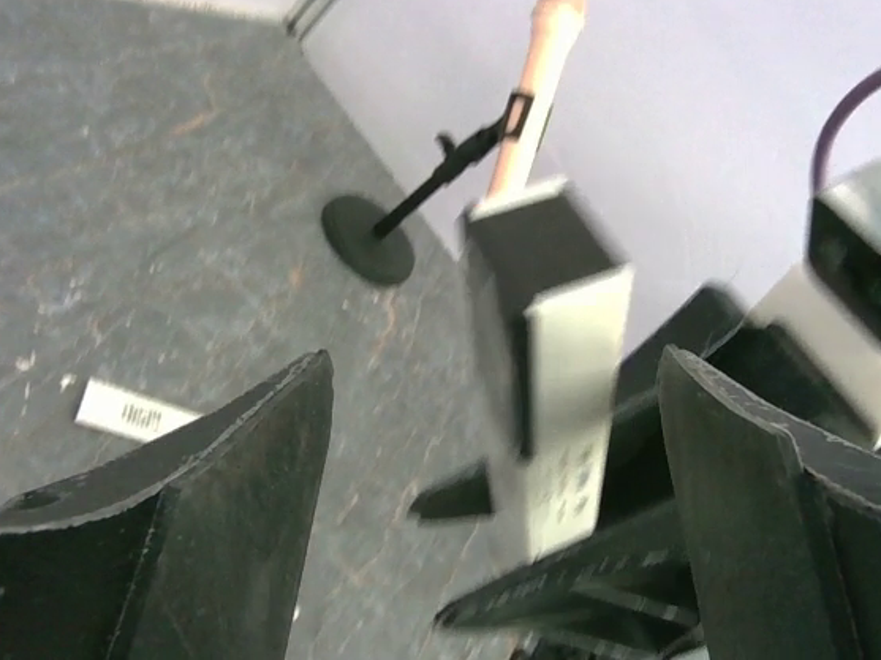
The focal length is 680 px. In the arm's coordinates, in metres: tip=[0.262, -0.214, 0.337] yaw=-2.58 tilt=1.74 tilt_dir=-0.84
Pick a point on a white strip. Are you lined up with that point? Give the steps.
White strip: at (119, 413)
Spot straight below the gripper: (494, 371)
Error right in the image ≈ -0.025 m
Error up in the image ≈ 0.184 m, ignoring height (the point only appears below the landing spot because of the viewpoint)
Image right, in the arm's axes = (cos(yaw), sin(yaw)) = (cos(-2.58), sin(-2.58)) = (-0.846, -0.533)
Image up, in the arm's axes = (-sin(yaw), cos(yaw)) = (0.533, -0.846)
Move = error right · image right + error up · image up = -0.025 · (-0.846, -0.533) + 0.184 · (0.533, -0.846) = (0.119, -0.142) m
Goal = tip + move = (0.262, -0.214) + (0.119, -0.142) = (0.381, -0.356) m
Distance to move = √(0.119² + (-0.142)²) = 0.185 m
Lined up (within 0.02 m)? 0.185 ≥ 0.02, so no
